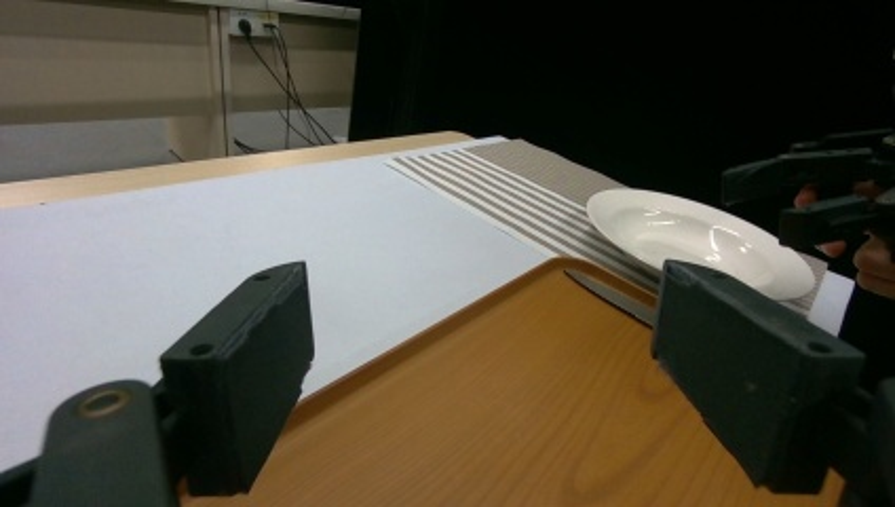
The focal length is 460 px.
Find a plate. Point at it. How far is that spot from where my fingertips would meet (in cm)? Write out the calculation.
Where the fingertips would meet: at (489, 279), depth ~ 11.2 cm
Plate: at (699, 237), depth ~ 49.0 cm
Ahead = object depth - fingertip depth = 49.0 - 11.2 = 37.8 cm
Right of the fingertips ~ 26.3 cm
Down from the fingertips ~ -2.3 cm
Total distance = sqrt(ahead**2 + right**2 + down**2) = sqrt(37.8**2 + 26.3**2 + (-2.3)**2) = 46.1 cm
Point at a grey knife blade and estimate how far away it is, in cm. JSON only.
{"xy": [615, 296], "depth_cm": 38.3}
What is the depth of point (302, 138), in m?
1.83
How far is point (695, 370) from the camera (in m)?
0.08
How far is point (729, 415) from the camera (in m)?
0.07
